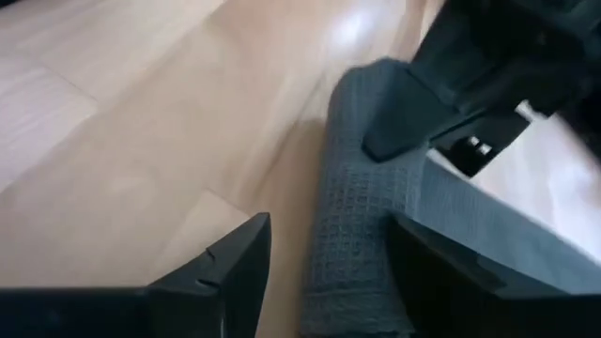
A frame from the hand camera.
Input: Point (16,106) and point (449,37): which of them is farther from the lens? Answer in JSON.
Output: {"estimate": "point (449,37)"}
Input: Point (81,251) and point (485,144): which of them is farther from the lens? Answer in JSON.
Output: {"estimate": "point (485,144)"}
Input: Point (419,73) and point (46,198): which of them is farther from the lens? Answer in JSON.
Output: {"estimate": "point (419,73)"}
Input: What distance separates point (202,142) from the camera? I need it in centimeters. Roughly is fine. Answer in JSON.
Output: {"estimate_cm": 13}
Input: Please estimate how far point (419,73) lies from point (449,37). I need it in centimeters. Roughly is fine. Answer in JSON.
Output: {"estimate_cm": 2}
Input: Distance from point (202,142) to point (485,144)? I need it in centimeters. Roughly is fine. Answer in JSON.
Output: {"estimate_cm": 16}
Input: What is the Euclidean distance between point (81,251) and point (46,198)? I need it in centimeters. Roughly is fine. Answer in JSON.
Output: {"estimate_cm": 2}
